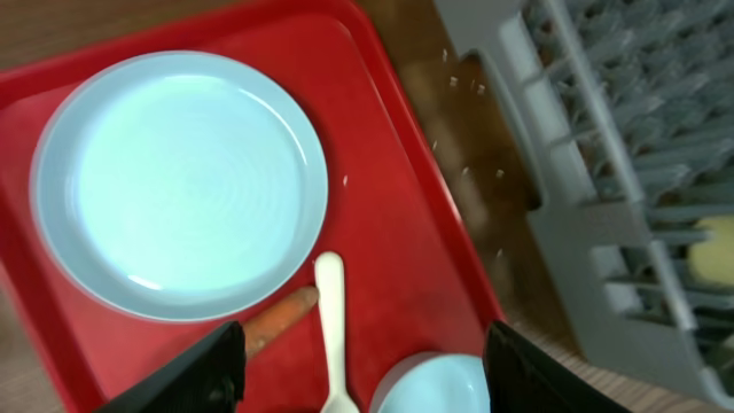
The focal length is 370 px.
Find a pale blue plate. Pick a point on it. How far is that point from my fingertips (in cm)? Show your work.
Where the fingertips would meet: pixel (364, 339), depth ≈ 9.5 cm
Pale blue plate: pixel (177, 182), depth ≈ 26.5 cm
Ahead = object depth - fingertip depth = 26.5 - 9.5 = 17.0 cm
Right of the fingertips ≈ -13.6 cm
Down from the fingertips ≈ -5.2 cm
Straight-line distance = √(ahead² + right² + down²) = √(17.0² + (-13.6)² + (-5.2)²) = 22.4 cm
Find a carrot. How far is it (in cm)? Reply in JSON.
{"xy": [281, 319], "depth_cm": 26.2}
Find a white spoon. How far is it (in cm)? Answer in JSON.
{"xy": [332, 334], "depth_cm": 27.9}
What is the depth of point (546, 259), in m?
0.339
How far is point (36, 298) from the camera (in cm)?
23.8
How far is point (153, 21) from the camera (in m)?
0.274
